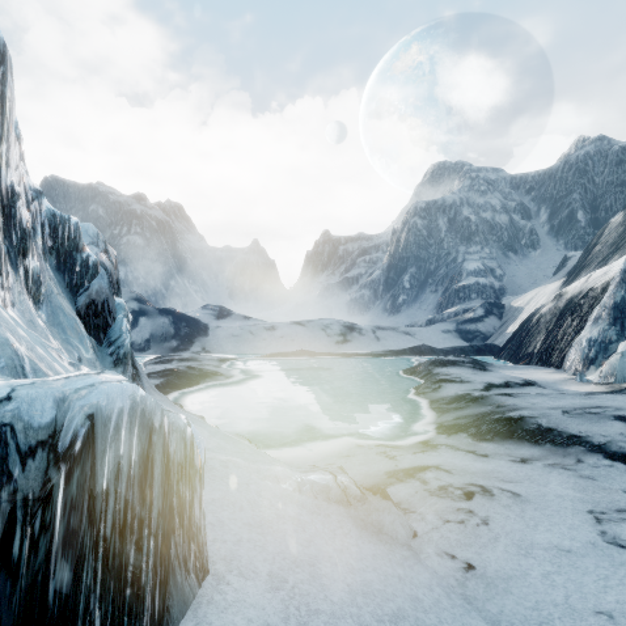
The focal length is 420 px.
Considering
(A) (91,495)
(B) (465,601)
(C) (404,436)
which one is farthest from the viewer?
(C) (404,436)

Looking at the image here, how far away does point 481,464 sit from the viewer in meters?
8.99

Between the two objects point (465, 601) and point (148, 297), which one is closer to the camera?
point (465, 601)

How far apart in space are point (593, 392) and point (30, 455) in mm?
20776

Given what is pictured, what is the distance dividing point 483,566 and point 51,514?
5187 millimetres

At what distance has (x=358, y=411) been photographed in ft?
53.0

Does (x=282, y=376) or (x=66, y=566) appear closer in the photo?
(x=66, y=566)

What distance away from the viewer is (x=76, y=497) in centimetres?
162

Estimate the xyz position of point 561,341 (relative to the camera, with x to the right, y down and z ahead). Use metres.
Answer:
(14.41, 1.66, 25.44)

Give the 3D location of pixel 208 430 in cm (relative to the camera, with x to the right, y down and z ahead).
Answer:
(-199, 223, 783)

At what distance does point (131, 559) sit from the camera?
2.04 meters

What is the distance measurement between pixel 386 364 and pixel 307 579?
27664mm

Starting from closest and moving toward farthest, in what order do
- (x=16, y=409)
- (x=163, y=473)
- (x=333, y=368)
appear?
(x=16, y=409) → (x=163, y=473) → (x=333, y=368)

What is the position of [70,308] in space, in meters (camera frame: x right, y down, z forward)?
(-4.89, -0.09, 8.13)

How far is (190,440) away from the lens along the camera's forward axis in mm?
2992

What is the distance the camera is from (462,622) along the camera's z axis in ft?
13.1

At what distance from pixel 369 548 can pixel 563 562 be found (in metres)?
2.45

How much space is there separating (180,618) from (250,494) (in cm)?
292

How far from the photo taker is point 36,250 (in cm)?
767

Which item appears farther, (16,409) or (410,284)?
(410,284)

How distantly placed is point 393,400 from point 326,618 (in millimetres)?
15281

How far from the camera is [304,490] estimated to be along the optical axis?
5.96 m

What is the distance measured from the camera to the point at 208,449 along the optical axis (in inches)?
262
